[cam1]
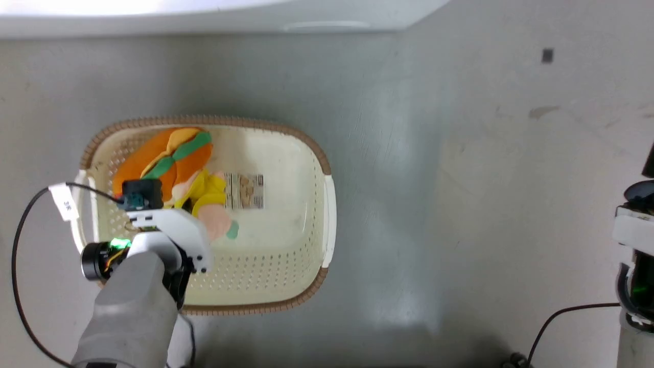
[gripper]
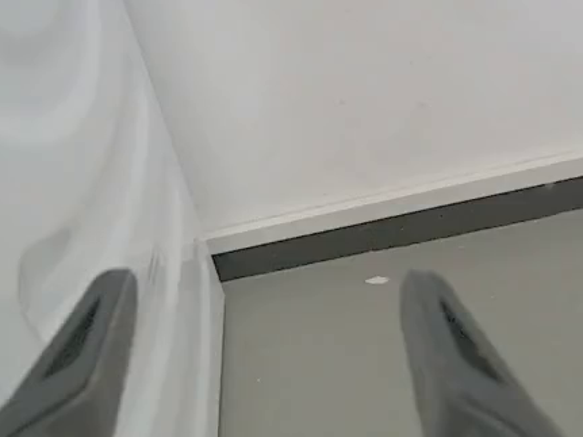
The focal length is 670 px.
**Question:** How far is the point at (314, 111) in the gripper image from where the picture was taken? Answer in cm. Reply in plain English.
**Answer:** Estimated at 70.1 centimeters.

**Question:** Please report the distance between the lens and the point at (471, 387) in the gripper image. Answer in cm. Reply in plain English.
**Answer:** The camera is 8.8 centimeters from the point at (471, 387) in the gripper image.

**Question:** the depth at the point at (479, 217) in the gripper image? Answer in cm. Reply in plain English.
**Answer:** The point at (479, 217) in the gripper image sits about 77.0 centimeters away.

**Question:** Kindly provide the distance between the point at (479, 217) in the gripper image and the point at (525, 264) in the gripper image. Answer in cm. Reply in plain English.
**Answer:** Approximately 8.0 centimeters.

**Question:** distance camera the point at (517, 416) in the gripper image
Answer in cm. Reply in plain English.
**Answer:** It's roughly 8.3 centimeters from the lens.

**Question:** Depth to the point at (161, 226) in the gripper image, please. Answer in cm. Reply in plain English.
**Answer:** 56.9 centimeters, roughly.

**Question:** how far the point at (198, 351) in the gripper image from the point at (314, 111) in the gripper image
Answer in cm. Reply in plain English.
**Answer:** roughly 27.7 centimeters

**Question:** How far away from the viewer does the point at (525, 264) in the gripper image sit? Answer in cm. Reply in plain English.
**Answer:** Roughly 72.0 centimeters.

